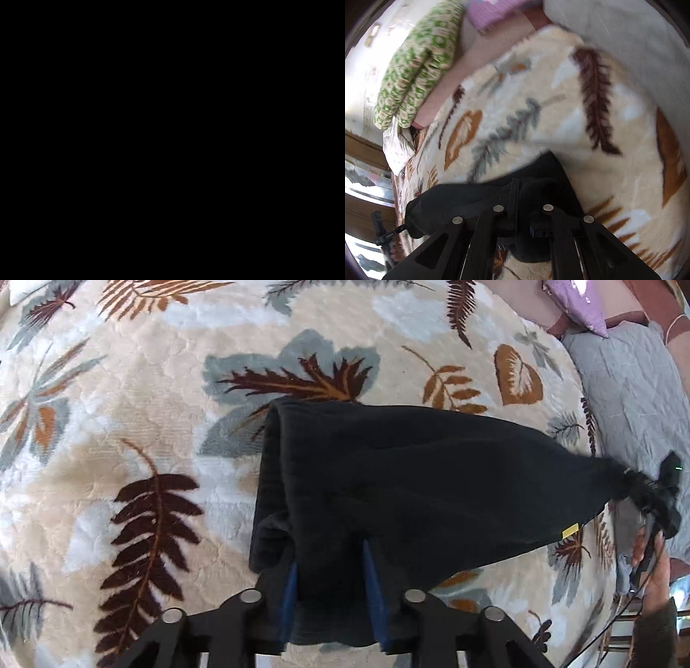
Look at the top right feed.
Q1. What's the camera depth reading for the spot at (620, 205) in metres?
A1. 0.094 m

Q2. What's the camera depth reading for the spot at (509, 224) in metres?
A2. 0.069 m

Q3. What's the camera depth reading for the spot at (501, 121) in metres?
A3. 0.218 m

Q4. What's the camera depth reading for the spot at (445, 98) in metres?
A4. 0.410 m

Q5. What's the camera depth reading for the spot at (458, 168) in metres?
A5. 0.252 m

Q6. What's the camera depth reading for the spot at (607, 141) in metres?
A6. 0.122 m

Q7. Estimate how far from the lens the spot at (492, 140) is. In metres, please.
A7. 0.213 m

